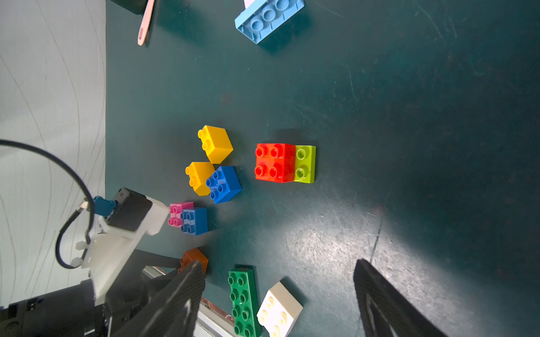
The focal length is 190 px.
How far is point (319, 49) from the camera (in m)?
0.18
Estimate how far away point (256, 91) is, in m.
0.22
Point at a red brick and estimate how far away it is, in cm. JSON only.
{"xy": [274, 162], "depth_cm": 17.7}
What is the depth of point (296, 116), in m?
0.19
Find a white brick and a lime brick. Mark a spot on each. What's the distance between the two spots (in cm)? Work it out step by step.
White brick: pixel (280, 312), depth ≈ 17.5 cm
Lime brick: pixel (305, 163), depth ≈ 17.4 cm
Difference in the image plane ≈ 13.1 cm
Depth difference = 17.5 - 17.4 = 0.1 cm
Distance = √(difference in the image plane² + depth difference²) = √(13.1² + 0.1²) = 13.1 cm
